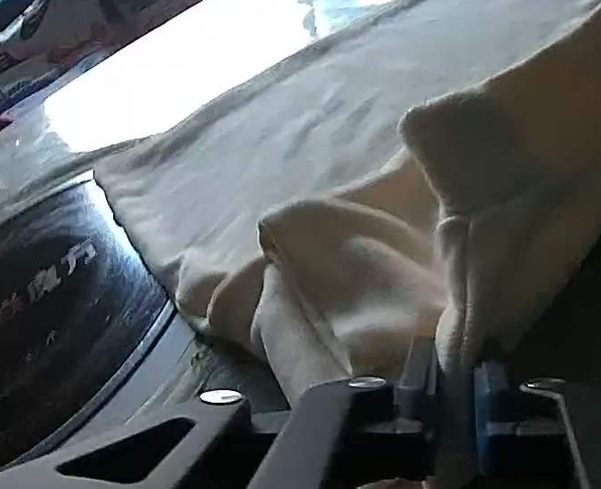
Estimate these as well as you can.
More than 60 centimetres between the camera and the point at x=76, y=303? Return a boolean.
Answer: false
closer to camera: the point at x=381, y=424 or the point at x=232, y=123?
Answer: the point at x=381, y=424
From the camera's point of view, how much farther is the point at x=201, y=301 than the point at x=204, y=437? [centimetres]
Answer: about 15 centimetres
